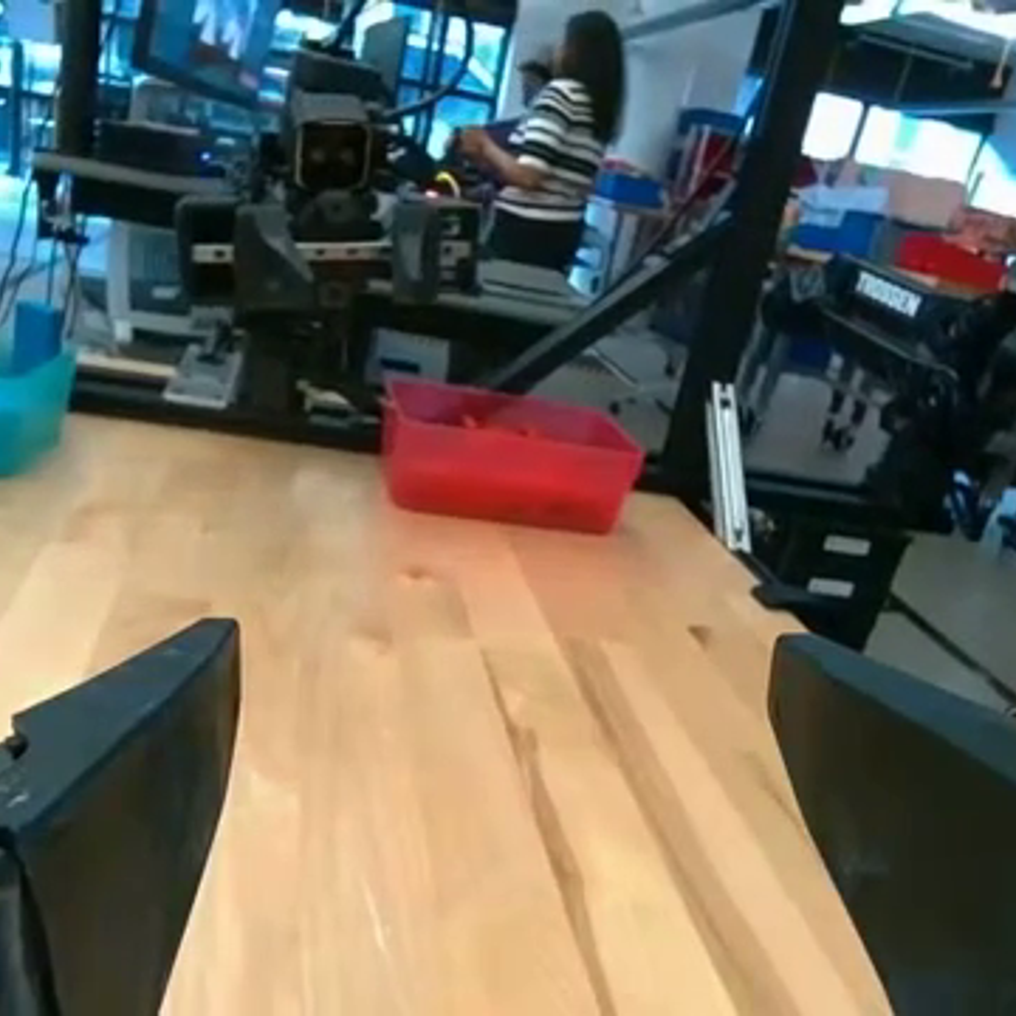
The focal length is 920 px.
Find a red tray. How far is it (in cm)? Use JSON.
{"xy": [498, 455], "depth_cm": 65.5}
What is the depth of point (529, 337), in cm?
126.1
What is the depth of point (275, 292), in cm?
53.4
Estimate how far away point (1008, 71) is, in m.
4.215
